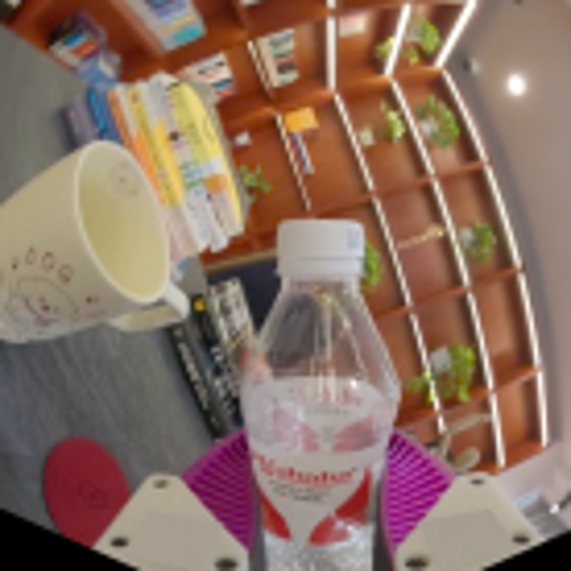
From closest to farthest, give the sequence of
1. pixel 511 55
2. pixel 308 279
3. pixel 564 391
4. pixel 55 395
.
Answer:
pixel 308 279 < pixel 55 395 < pixel 511 55 < pixel 564 391

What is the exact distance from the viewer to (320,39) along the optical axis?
6.049 feet

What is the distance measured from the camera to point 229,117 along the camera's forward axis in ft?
7.556

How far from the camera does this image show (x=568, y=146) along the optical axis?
55.71 inches

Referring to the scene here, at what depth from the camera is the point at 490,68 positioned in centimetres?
178.3

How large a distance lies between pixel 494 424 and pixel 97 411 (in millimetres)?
2920

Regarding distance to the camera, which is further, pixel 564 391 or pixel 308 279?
pixel 564 391

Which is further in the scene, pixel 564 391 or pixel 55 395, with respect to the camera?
pixel 564 391

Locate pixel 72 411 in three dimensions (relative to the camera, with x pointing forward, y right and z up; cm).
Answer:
(21.1, -15.2, -8.9)

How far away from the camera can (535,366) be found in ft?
7.298

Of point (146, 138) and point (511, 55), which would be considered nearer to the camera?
point (146, 138)

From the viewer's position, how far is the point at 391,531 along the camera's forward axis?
0.074m

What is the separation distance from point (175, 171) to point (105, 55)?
1.631m

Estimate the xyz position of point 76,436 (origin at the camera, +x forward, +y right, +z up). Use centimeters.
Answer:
(20.4, -14.7, -10.4)

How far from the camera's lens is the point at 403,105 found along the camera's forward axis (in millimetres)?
2210

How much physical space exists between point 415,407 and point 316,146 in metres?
2.028

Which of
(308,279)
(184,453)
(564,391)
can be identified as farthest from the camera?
(564,391)

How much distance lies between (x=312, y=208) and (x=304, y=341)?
242.6 centimetres

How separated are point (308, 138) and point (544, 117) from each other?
5.264 ft

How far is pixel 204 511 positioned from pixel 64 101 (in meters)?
0.376

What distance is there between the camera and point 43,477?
157 millimetres

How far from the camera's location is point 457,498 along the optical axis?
0.266 ft

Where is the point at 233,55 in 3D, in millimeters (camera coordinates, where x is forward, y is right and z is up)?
(1809, -329, 1346)
